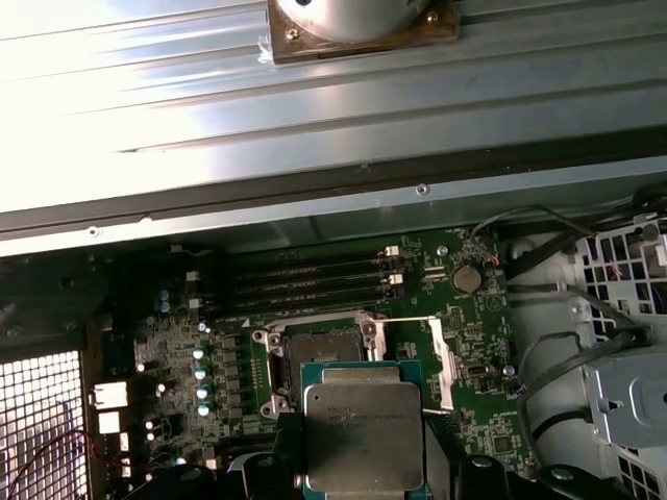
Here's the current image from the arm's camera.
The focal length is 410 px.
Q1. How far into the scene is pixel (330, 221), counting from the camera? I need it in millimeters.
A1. 243

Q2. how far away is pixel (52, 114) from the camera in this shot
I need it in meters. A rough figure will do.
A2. 0.35

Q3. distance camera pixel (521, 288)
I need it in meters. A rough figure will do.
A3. 0.32

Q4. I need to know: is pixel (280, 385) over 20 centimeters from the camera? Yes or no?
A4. Yes.

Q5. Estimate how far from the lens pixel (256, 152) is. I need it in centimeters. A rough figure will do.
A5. 34

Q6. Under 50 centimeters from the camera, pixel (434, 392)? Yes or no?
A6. Yes.

